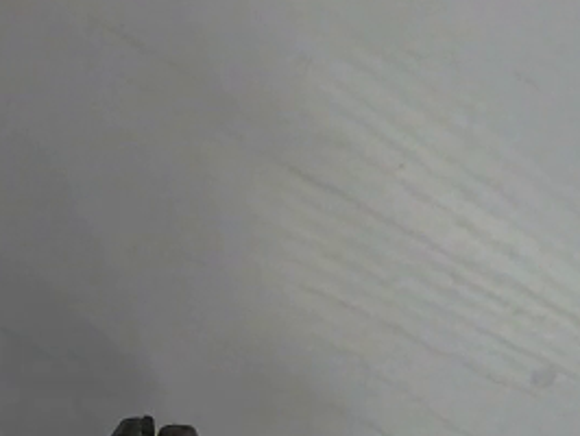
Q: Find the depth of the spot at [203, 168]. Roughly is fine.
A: Approx. 16 centimetres
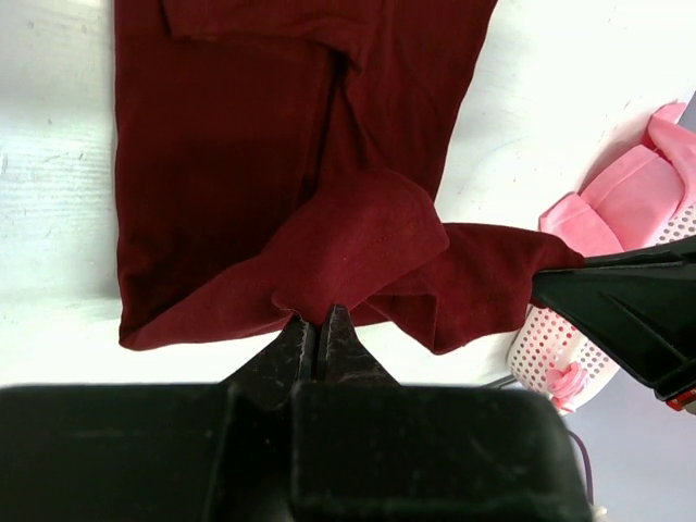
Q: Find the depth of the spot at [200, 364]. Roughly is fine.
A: Approx. 31 centimetres
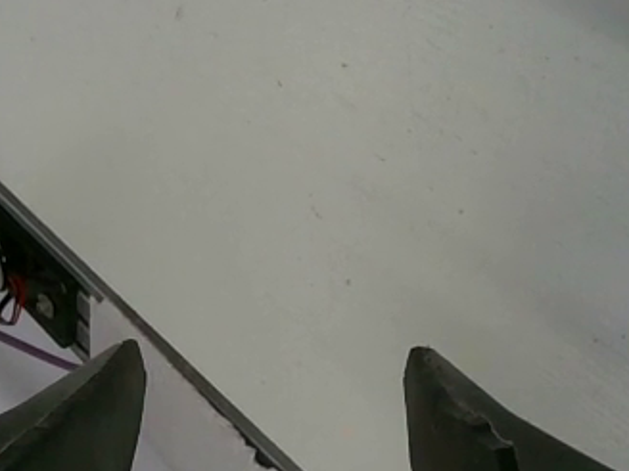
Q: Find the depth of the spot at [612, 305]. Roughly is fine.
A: Approx. 25 centimetres
